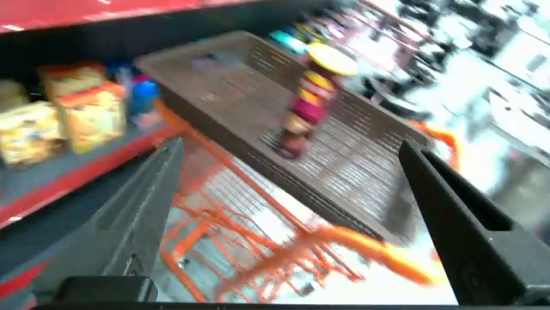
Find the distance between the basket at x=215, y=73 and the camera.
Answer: 68.5 centimeters from the camera.
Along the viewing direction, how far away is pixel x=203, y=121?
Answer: Maybe 51.2 centimeters.
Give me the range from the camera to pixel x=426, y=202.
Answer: I'd say 10.3 centimeters.
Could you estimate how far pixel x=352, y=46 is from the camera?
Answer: Somewhere near 158.9 centimeters.
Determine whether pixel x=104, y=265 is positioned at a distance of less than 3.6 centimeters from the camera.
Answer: nope
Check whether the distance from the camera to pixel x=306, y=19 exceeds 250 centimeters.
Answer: nope
